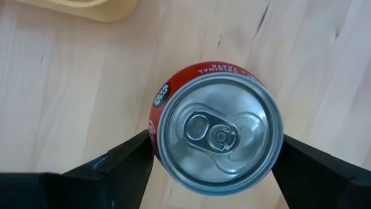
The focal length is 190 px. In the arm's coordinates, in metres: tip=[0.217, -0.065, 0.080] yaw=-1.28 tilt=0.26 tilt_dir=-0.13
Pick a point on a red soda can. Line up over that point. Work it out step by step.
Red soda can: at (217, 136)
Spot straight below the gripper: (204, 139)
Error right in the image ≈ 0.001 m
Error up in the image ≈ 0.008 m
Image right, in the arm's axes = (cos(yaw), sin(yaw)) = (cos(-1.28), sin(-1.28)) = (0.287, -0.958)
Image up, in the arm's axes = (-sin(yaw), cos(yaw)) = (0.958, 0.287)
Move = error right × image right + error up × image up = 0.001 × (0.287, -0.958) + 0.008 × (0.958, 0.287) = (0.008, 0.001) m
Target = tip + move = (0.217, -0.065) + (0.008, 0.001) = (0.225, -0.064) m
Distance to move = √(0.008² + 0.001²) = 0.008 m
Lined up already (within 0.02 m)? 0.008 < 0.02, so yes
